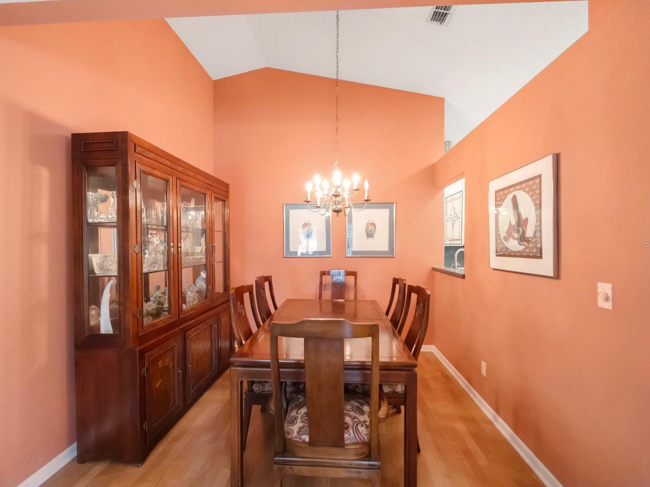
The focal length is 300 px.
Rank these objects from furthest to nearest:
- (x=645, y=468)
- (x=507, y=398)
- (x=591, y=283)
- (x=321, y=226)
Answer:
1. (x=321, y=226)
2. (x=507, y=398)
3. (x=591, y=283)
4. (x=645, y=468)

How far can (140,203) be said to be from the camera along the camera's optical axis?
1.92 metres

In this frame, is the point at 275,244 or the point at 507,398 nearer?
the point at 507,398

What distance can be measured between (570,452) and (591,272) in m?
0.95

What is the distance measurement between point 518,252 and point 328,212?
218 centimetres

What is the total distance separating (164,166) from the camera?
85.9 inches

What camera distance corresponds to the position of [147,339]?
1.97m

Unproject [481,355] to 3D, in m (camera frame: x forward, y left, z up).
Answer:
(2.53, -1.31, -0.95)

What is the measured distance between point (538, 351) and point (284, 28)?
11.3ft

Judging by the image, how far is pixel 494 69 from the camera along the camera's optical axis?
264cm

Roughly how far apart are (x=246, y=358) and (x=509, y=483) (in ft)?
5.46

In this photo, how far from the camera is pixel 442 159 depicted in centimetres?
342

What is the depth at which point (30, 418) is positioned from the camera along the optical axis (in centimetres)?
166

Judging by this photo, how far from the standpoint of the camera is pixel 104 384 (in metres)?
1.85

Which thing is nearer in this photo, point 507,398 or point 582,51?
point 582,51

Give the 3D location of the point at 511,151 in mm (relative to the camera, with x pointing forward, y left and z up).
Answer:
(2078, -1284, 638)

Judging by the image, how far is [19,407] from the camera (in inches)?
63.6

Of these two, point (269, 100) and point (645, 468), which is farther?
point (269, 100)

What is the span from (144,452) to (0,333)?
1.07 metres

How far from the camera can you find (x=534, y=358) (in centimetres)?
186

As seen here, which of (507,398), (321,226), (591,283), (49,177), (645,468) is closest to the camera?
(645,468)

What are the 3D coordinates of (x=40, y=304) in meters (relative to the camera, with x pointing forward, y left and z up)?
(1.72, 1.66, -0.36)

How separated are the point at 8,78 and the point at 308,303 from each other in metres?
2.51
